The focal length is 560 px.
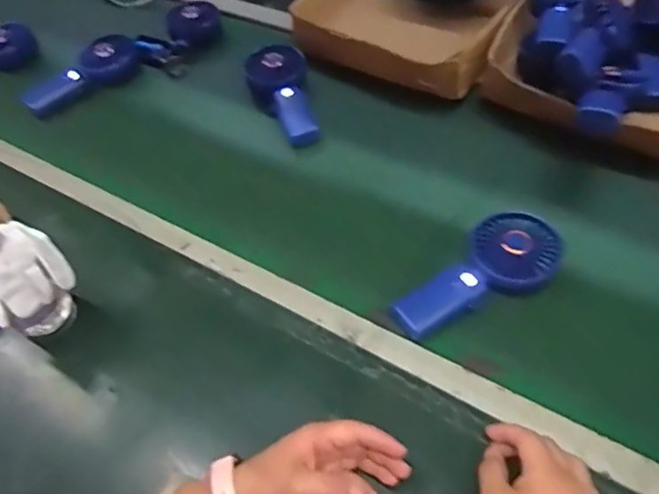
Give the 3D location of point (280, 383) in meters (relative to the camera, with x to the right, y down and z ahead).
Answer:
(-0.047, 0.131, 0.533)

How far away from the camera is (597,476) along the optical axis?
0.467m

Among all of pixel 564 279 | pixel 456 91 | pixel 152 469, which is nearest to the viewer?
pixel 152 469

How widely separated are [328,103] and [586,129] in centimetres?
32.9

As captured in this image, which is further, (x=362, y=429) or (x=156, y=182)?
(x=156, y=182)

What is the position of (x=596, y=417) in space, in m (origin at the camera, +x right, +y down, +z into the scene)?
(0.232, 0.148, 0.490)

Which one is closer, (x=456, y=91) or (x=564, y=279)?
(x=564, y=279)

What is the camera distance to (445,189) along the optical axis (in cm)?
72.6

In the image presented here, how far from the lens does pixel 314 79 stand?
0.782 metres

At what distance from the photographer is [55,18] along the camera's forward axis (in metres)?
1.021

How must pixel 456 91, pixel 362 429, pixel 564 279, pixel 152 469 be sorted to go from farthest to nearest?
pixel 456 91 > pixel 564 279 > pixel 152 469 > pixel 362 429

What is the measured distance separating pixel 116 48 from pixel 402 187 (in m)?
0.485

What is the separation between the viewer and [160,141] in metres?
0.804

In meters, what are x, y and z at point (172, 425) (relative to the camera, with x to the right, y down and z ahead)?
(-0.150, 0.170, 0.525)

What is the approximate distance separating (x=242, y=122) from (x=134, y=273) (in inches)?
11.37

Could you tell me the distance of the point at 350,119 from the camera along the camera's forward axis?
30.22 inches

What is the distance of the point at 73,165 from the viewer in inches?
32.45

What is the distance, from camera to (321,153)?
0.755 meters

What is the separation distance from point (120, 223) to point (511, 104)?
1.674ft

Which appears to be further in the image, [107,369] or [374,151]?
[374,151]

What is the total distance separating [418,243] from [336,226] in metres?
0.110

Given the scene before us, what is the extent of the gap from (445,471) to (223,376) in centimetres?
22.3

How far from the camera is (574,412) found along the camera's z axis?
0.499 metres
